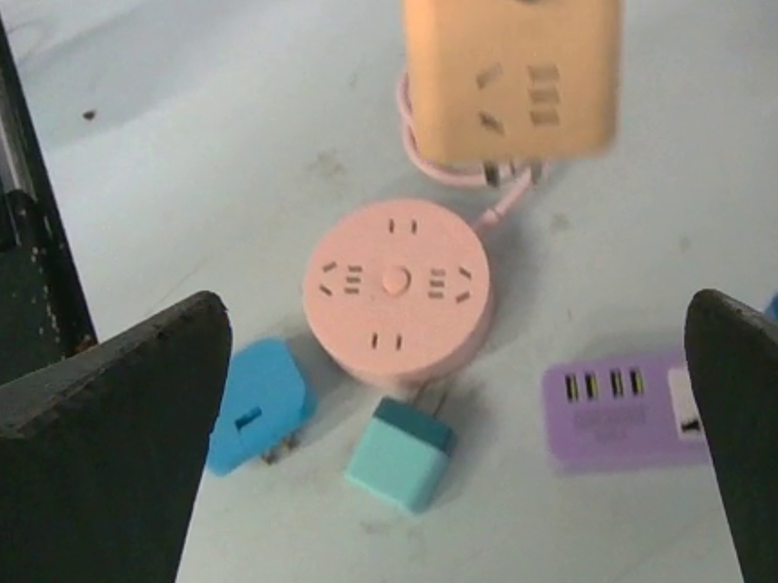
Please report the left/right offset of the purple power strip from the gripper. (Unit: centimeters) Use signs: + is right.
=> +7.9
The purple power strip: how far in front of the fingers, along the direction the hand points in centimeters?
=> 8.0
